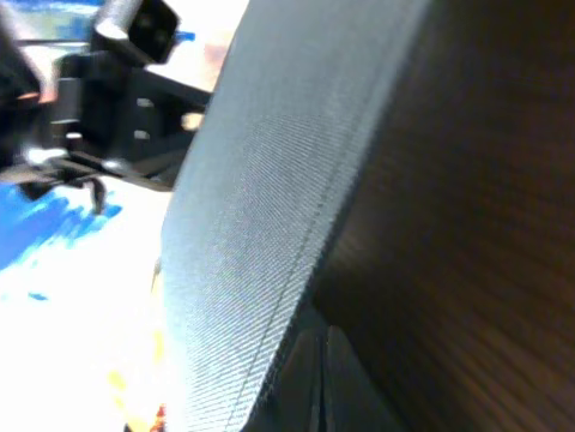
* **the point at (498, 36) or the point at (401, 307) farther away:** the point at (401, 307)
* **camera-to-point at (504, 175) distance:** 12.4 cm
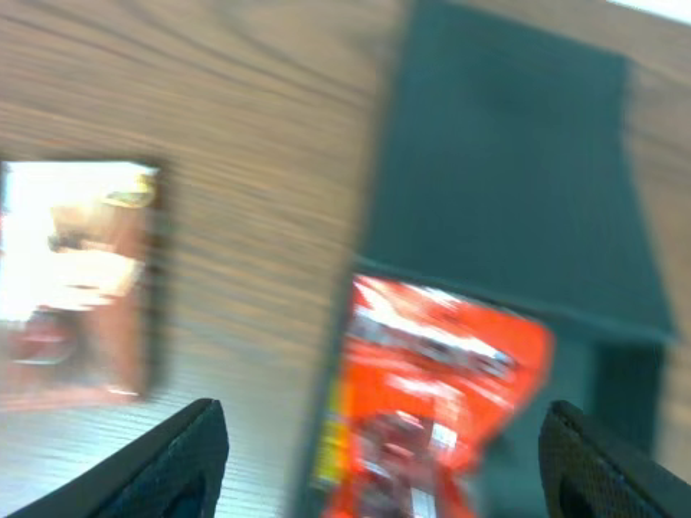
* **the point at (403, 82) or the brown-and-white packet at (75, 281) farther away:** the point at (403, 82)
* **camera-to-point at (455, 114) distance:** 34.1 cm
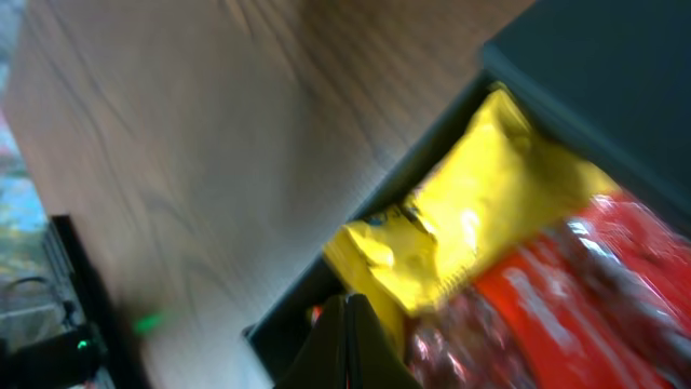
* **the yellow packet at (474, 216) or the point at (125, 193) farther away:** the point at (125, 193)
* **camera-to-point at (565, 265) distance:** 13.4 cm
